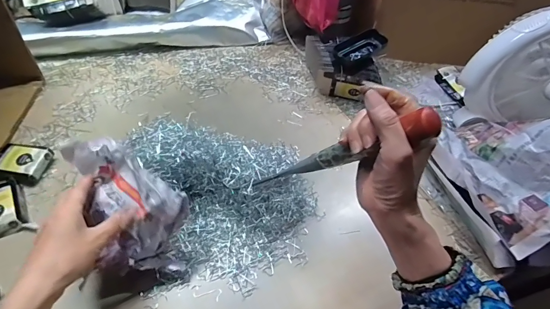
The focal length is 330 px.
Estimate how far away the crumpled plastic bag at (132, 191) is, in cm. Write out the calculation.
Edge pixels: (115, 141), (161, 278)
Physical size: about 18.5 cm
Size in pixels = sqrt((161 - 115)^2 + (278 - 141)^2) = 145 px
Distance from the camera = focal length * physical size / size in pixels = 330 * 18.5 / 145 = 42.1 cm
